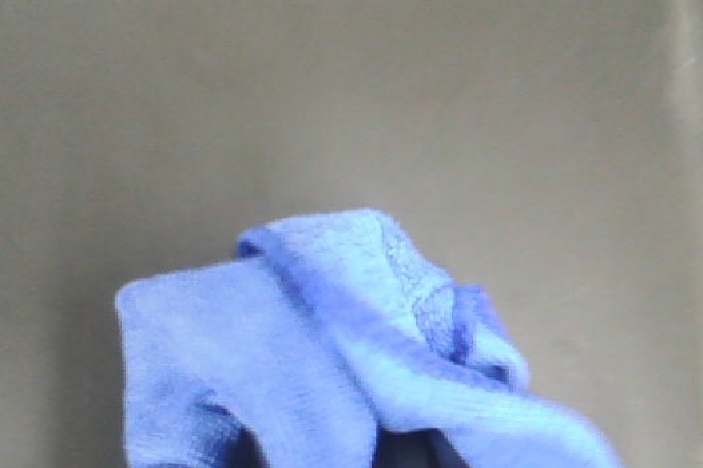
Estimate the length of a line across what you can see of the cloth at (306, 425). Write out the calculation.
Real size ~ 8.7 cm
Edges: (124, 425), (592, 425)
Size in the image = 592 - 124 = 468 px
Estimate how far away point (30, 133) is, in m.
0.16
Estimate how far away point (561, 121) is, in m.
0.17
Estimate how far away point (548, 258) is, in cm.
16.0
